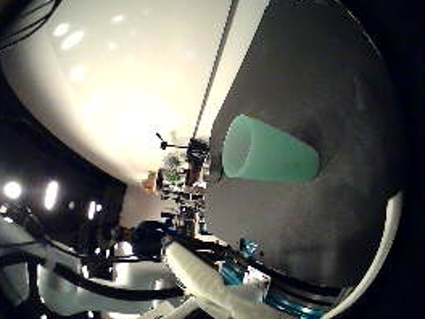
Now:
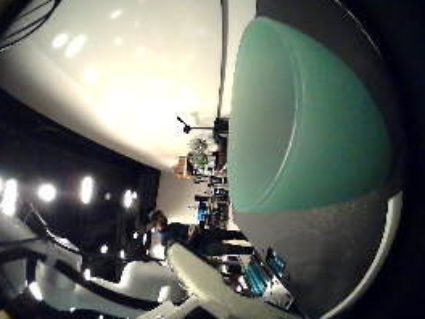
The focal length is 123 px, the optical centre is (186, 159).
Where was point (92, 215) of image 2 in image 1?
[55, 223]
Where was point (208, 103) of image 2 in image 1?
[186, 122]
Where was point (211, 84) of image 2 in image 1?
[193, 105]
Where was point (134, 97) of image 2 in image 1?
[119, 107]
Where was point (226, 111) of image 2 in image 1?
[200, 134]
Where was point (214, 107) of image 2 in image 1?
[192, 127]
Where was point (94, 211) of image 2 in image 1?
[56, 220]
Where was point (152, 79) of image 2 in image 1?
[141, 95]
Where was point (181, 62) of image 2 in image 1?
[171, 85]
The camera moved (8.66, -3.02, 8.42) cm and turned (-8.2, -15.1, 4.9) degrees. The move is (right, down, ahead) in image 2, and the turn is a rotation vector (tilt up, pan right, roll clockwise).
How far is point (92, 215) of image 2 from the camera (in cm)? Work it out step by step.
Match in image 1: (55, 223)
Lens distortion: too large to triangulate
Depth by eye ≈ 270.0 cm
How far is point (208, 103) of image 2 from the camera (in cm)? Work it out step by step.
Match in image 1: (186, 122)
Lens distortion: small
Without the rotation = (186, 122) rotated by (8.2, 15.1, -4.9) degrees = (216, 99)
Parallax in x = 216 - 208 = 8 px, too small to triangulate
Depth by eye ≈ 112.3 cm
